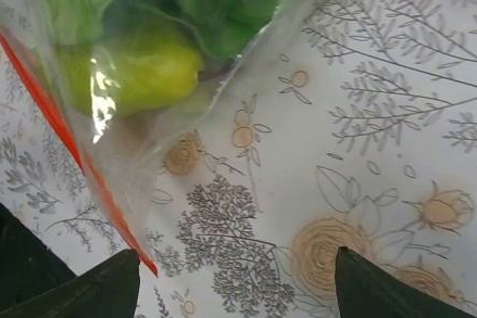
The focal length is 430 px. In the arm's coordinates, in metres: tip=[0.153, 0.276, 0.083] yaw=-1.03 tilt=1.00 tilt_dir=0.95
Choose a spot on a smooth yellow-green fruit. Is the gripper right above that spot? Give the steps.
Smooth yellow-green fruit: pixel (137, 71)
Going straight down, the gripper lands at: (311, 246)
Error right in the image ≈ -0.055 m
Error up in the image ≈ 0.079 m
Image right, in the arm's axes = (cos(yaw), sin(yaw)) = (cos(-1.03), sin(-1.03)) = (0.515, -0.857)
Image up, in the arm's axes = (-sin(yaw), cos(yaw)) = (0.857, 0.515)
Move = error right * image right + error up * image up = -0.055 * (0.515, -0.857) + 0.079 * (0.857, 0.515) = (0.039, 0.088) m
New position = tip + move = (0.153, 0.276) + (0.039, 0.088) = (0.192, 0.364) m
Length of the move = sqrt(0.039^2 + 0.088^2) = 0.096 m
Lined up (within 0.02 m)? 0.096 >= 0.02, so no
